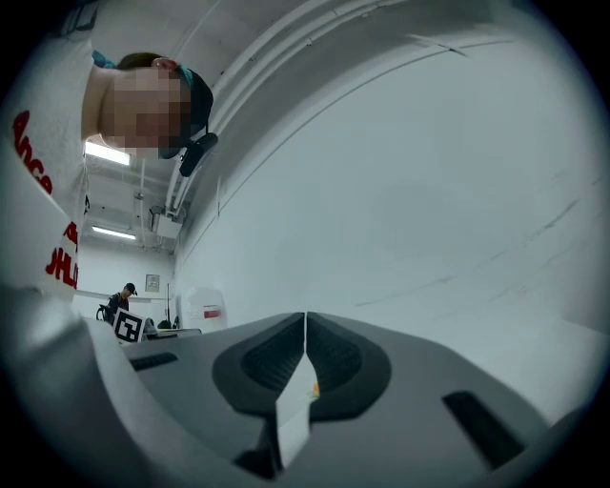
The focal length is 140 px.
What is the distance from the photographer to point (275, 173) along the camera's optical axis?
766 millimetres

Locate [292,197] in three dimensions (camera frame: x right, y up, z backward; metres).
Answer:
(-0.064, 0.210, -0.654)

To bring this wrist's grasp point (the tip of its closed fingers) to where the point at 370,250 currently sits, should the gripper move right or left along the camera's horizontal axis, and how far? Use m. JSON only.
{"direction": "right", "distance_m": 0.205}

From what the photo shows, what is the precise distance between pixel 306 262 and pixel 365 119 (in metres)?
0.65

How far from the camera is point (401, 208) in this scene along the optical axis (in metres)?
0.38

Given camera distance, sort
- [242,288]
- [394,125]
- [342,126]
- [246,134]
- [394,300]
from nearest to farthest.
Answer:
[394,300]
[394,125]
[342,126]
[242,288]
[246,134]

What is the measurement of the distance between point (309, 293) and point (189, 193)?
9.044 feet

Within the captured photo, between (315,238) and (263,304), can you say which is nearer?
(315,238)

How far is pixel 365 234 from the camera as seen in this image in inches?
17.10

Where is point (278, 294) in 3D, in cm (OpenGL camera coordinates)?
(-12.1, -23.6, -61.8)

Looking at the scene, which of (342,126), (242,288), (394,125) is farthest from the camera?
(242,288)

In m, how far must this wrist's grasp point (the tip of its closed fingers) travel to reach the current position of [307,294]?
0.45

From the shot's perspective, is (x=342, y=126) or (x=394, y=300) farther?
(x=342, y=126)

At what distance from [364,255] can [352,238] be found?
7.0cm

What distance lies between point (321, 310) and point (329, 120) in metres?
0.86

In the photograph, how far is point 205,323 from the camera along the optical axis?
80.9cm

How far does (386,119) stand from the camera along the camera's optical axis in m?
0.42

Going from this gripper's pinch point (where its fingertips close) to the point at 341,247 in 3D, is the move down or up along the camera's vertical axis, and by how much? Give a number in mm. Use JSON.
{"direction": "up", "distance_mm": 37}

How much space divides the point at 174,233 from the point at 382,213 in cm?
332.8

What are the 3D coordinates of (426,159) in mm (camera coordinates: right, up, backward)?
(377, 259, -333)

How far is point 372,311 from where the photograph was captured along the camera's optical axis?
0.39 metres

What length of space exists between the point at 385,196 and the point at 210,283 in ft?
4.69

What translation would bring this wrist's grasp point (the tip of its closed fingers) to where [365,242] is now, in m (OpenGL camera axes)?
(0.194, 0.053, -0.325)

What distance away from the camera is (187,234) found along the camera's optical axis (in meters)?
2.13

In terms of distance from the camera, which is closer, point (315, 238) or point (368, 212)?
point (368, 212)

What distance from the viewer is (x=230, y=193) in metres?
1.13

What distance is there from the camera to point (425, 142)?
1.091 ft
